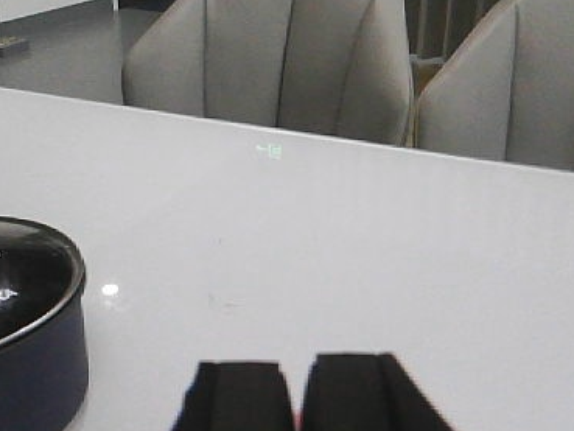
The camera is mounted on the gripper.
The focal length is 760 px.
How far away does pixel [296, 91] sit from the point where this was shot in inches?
I'd estimate 48.6 in.
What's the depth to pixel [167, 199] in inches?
Roughly 30.4 in.
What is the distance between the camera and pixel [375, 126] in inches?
The camera is 43.6 in from pixel [375, 126].
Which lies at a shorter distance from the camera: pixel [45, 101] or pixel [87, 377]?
Pixel [87, 377] is nearer.
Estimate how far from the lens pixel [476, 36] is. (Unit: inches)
It's about 42.8 in away.
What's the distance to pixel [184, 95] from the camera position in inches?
Looks like 49.1 in.
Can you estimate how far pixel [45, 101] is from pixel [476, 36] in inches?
Close to 24.2 in.
